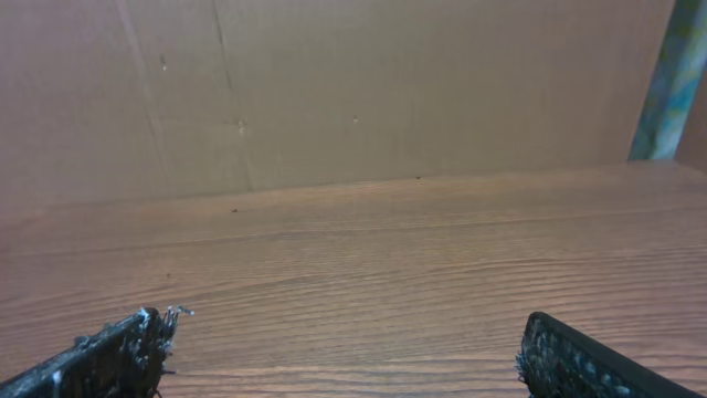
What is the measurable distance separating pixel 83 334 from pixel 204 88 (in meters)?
0.381

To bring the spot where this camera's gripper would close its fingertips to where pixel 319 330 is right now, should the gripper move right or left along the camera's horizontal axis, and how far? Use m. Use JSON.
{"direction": "left", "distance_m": 0.028}

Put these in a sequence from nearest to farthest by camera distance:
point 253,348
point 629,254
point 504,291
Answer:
point 253,348
point 504,291
point 629,254

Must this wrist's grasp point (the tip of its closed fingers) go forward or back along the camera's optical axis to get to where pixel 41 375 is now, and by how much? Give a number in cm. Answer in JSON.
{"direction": "back", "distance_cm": 3.6}

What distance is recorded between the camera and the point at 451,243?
1.452ft

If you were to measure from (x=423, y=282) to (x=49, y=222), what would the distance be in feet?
2.056

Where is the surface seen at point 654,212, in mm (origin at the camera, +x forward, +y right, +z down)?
(464, 398, 20)

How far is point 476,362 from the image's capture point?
290 millimetres

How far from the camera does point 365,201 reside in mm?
567

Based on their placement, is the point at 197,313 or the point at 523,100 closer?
the point at 197,313

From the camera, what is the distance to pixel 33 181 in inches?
25.13

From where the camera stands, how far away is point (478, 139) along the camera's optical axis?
0.610m

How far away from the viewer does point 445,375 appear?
28.2 centimetres

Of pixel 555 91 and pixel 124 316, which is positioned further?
pixel 555 91

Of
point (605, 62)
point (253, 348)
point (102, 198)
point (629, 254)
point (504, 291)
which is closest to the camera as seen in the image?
point (253, 348)

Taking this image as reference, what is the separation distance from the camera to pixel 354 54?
1.810ft

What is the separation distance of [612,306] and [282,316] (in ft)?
1.025

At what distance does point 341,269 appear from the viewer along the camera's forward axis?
0.416 m

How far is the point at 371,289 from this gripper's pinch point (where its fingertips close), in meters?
0.295

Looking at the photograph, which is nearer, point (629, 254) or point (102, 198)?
point (629, 254)

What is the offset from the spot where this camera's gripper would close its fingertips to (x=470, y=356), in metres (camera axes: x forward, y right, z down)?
(0.201, 0.100, 0.097)

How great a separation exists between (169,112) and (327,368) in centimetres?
49.3

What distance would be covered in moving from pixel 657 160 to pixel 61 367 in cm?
79.9

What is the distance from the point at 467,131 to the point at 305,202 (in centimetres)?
29.7

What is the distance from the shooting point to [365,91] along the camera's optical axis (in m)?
0.575

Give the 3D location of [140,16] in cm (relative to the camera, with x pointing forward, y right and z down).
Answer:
(52.8, -31.1, -26.9)

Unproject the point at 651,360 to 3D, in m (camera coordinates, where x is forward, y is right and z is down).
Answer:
(0.278, 0.235, 0.128)
